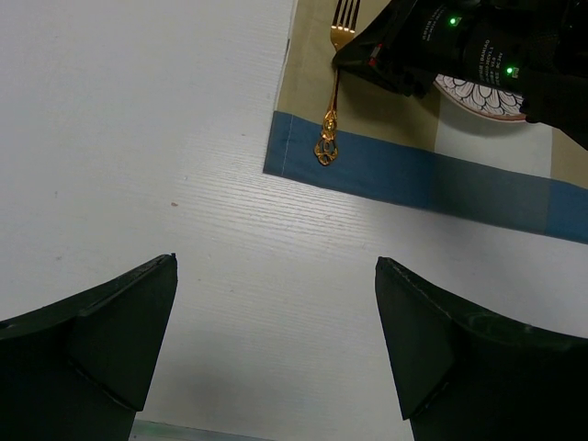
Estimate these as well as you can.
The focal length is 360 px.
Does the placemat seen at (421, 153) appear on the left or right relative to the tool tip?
Right.
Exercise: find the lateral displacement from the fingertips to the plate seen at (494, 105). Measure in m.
Right: 0.238m.
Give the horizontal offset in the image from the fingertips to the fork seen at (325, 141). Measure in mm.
Right: 45mm.
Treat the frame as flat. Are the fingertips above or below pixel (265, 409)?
Above.
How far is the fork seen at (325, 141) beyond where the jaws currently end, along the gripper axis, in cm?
Roughly 23.0cm.
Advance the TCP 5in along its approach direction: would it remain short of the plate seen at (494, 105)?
Yes.
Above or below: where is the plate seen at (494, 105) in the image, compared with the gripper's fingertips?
Above.
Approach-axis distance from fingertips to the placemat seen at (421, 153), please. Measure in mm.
Roughly 229mm.
